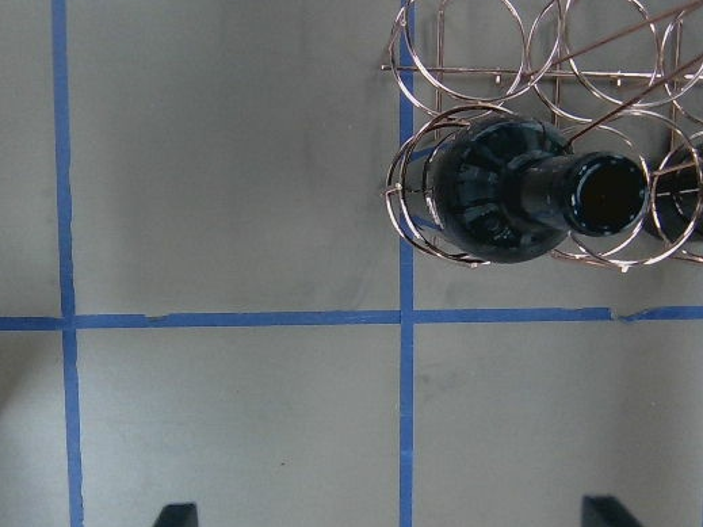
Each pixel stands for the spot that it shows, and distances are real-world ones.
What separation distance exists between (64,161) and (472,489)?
1.255 feet

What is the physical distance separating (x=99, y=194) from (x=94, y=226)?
0.023 m

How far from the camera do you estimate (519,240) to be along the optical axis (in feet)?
0.964

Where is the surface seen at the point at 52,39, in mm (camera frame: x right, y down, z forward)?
(-208, -155, 434)

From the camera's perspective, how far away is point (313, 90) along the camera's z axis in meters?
0.447

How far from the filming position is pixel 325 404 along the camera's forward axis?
1.514 ft

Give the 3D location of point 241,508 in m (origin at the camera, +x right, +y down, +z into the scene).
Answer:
(-0.082, 0.183, 0.463)

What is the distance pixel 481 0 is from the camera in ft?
1.473

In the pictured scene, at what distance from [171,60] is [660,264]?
0.385 meters

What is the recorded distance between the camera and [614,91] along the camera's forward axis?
0.460 m

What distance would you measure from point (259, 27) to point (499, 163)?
0.773ft

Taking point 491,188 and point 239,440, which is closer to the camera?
point 491,188

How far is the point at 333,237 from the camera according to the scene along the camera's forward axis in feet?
1.491

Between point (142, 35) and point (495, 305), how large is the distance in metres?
0.316

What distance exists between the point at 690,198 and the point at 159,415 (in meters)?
0.388

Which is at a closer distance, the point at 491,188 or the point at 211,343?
the point at 491,188

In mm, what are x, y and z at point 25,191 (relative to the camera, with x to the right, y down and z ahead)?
(-230, -51, 440)

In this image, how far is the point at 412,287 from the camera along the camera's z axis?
460 millimetres

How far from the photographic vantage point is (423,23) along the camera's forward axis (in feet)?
1.470

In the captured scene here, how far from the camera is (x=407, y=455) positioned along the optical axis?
46.7 cm
